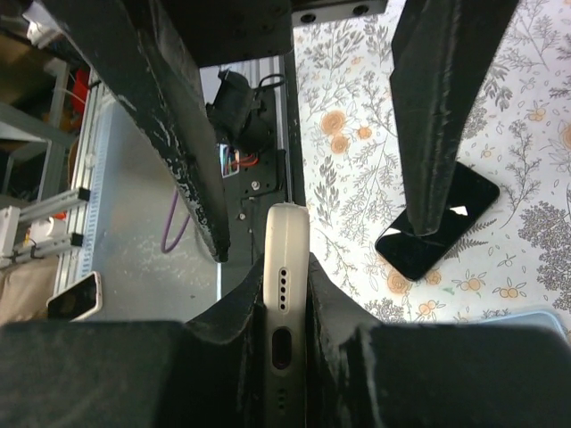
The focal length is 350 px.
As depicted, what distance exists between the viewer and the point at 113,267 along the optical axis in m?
0.683

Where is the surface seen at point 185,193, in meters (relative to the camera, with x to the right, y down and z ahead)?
(-0.032, -0.008, 0.108)

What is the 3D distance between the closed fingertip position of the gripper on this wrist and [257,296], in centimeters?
5.4

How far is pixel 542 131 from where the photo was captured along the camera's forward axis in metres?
0.392

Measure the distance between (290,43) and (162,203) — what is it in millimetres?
583

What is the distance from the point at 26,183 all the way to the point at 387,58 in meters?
2.489

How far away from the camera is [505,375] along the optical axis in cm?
3.1

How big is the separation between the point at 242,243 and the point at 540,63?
456mm

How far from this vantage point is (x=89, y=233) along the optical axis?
755mm

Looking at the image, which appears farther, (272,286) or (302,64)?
(302,64)

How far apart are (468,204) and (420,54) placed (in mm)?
351

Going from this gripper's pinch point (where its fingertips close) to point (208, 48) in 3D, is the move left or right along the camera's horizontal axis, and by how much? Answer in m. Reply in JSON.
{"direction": "left", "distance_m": 0.029}

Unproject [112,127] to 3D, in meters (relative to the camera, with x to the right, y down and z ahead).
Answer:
(-0.420, -0.217, 0.828)

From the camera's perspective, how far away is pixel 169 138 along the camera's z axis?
9.7cm

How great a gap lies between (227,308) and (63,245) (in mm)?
813

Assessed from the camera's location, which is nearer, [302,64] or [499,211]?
[499,211]

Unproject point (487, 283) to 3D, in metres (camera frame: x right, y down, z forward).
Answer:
(0.217, 0.072, 0.379)

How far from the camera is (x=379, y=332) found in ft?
0.110

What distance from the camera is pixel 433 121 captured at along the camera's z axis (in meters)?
0.097

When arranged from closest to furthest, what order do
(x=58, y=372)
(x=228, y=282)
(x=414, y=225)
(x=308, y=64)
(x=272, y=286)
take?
(x=58, y=372) < (x=272, y=286) < (x=414, y=225) < (x=228, y=282) < (x=308, y=64)

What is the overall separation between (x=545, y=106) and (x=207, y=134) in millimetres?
433

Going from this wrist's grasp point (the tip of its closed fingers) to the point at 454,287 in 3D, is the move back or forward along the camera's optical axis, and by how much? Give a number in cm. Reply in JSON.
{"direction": "forward", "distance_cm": 24.4}

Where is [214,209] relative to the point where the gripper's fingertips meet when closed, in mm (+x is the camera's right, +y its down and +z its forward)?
(-24, -22, -28)

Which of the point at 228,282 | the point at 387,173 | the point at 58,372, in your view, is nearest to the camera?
the point at 58,372

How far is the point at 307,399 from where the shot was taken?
91 mm

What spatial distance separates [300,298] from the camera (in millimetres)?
98

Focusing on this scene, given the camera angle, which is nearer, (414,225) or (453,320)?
(414,225)
